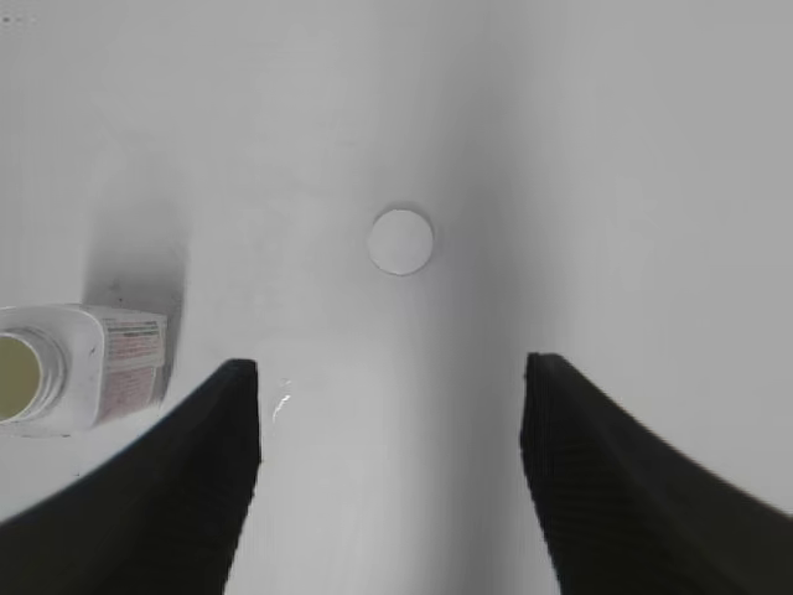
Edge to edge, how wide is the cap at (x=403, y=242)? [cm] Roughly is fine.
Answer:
4 cm
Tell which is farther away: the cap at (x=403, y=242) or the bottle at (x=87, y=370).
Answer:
The cap
